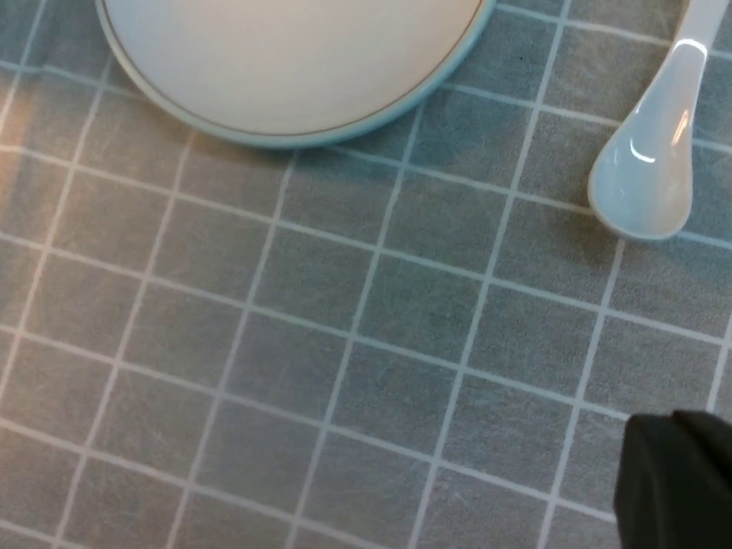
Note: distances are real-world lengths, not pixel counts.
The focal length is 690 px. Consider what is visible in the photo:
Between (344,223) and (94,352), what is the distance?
4.92 inches

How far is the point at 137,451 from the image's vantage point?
30.7cm

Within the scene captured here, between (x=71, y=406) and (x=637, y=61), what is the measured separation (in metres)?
0.288

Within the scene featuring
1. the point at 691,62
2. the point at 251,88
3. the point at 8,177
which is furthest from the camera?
the point at 8,177

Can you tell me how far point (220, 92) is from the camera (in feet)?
1.027

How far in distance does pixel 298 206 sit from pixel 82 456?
14.4 cm

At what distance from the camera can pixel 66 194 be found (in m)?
0.331

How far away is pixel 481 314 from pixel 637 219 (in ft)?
0.239

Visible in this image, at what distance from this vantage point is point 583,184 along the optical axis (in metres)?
0.287

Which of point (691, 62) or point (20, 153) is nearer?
point (691, 62)

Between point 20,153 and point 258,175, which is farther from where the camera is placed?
point 20,153

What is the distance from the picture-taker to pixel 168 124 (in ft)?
1.068

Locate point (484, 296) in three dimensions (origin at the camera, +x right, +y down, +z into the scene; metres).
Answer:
(0.050, 0.009, 0.287)

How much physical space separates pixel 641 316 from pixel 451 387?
83 millimetres

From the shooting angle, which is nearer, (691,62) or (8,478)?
(691,62)

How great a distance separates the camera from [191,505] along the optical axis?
29.9cm

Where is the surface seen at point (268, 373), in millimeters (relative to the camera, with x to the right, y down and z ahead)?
(-42, 42, 300)

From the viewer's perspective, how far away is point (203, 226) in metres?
0.316

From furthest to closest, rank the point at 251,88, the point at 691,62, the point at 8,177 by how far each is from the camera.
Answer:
the point at 8,177 → the point at 251,88 → the point at 691,62

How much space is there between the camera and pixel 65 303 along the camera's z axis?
12.73 inches

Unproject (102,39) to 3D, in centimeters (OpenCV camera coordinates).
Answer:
(-12.3, -11.0, 33.9)

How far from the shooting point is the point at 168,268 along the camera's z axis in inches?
12.45

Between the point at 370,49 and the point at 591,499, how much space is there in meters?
0.210
